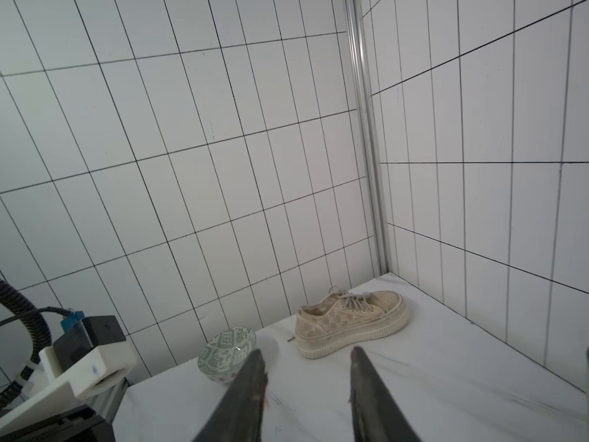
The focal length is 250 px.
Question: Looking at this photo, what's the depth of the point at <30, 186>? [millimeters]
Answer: 469

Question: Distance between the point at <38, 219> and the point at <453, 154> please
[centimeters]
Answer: 77.8

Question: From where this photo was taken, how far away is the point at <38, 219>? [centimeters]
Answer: 48.4

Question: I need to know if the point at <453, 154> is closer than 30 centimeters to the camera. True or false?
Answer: false

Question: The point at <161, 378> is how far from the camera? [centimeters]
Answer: 55.2

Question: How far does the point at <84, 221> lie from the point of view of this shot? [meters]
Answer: 0.506

